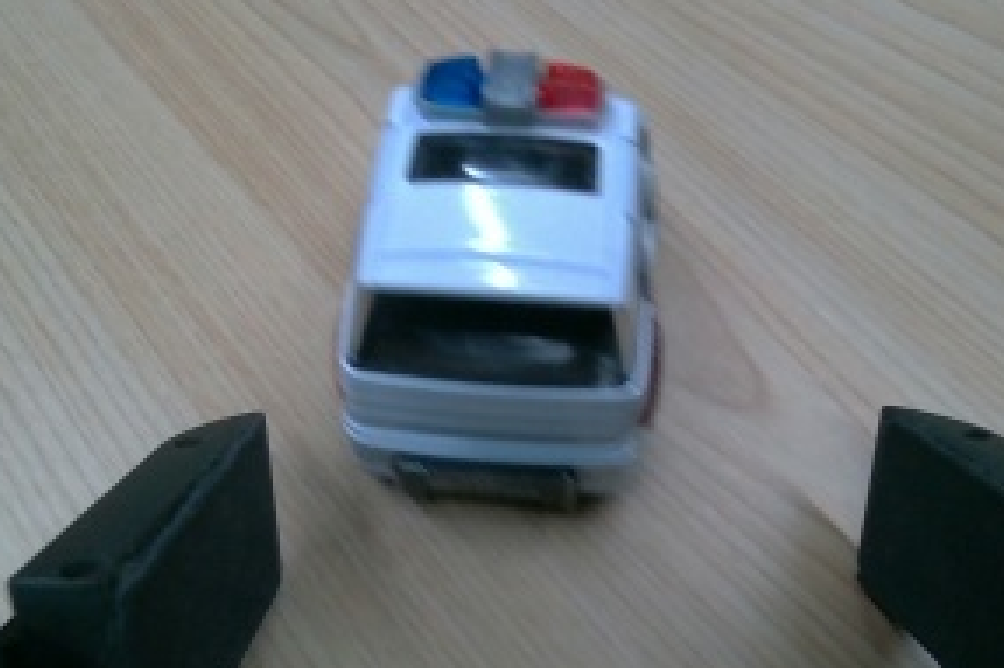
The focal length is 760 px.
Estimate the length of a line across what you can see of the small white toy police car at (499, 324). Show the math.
Physical size ≈ 5.5 cm
Opposite edges: (487, 496), (520, 53)
Size in pixels = sqrt((520 - 487)^2 + (496 - 53)^2) = 444 px
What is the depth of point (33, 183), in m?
0.137
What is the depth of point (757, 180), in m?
0.138
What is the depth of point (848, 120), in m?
0.145
